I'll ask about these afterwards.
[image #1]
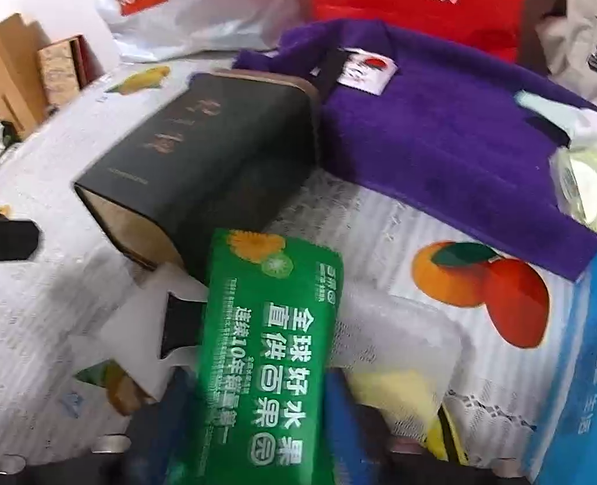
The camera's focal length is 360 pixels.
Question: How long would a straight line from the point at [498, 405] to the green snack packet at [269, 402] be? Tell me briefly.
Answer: roughly 10.6cm

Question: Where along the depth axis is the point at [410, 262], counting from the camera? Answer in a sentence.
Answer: The point at [410, 262] sits about 18.0cm away.

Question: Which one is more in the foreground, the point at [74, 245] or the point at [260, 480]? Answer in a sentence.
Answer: The point at [260, 480] is nearer the lens.

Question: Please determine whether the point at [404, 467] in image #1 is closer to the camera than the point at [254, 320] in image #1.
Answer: Yes.

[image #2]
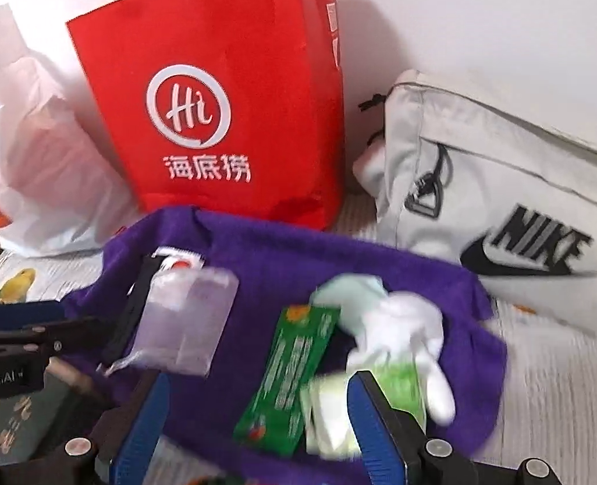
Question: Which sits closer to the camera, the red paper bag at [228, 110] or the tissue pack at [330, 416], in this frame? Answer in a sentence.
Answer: That's the tissue pack.

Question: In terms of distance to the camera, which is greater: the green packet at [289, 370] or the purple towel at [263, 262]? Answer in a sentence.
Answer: The purple towel is the more distant one.

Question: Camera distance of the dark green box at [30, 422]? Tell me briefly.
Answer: Depth: 17.5cm.

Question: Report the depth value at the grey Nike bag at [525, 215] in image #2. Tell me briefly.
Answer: Maybe 24.9cm.

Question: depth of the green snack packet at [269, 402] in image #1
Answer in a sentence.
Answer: The depth is 10.5cm.

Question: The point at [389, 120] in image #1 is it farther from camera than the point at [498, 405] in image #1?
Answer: Yes.

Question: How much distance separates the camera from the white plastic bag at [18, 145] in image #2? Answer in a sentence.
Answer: I'd say 27.6cm.

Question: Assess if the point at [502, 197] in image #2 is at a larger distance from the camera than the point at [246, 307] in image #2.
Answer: No.

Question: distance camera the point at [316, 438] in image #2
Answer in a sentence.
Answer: It's about 20.5cm away.

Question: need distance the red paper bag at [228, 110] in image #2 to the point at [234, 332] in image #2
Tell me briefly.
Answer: Looks like 18.8cm.

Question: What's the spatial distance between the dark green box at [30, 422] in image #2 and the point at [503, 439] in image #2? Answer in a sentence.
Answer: The distance is about 35.0cm.

